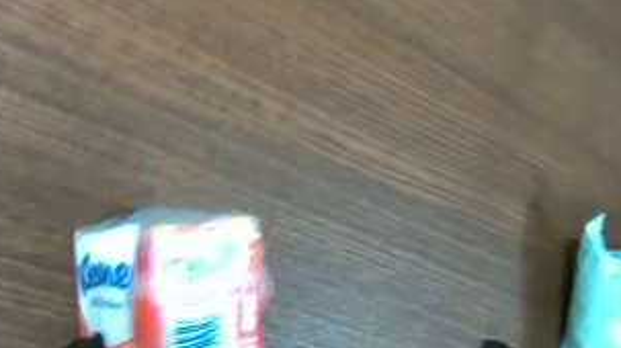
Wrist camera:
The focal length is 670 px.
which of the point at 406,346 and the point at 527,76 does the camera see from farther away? point at 527,76
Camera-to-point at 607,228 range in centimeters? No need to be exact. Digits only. 30
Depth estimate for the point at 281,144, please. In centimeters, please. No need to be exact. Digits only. 21
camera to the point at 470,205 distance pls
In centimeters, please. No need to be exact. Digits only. 26
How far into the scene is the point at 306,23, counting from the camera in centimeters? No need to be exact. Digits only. 22
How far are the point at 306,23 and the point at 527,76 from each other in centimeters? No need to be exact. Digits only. 11
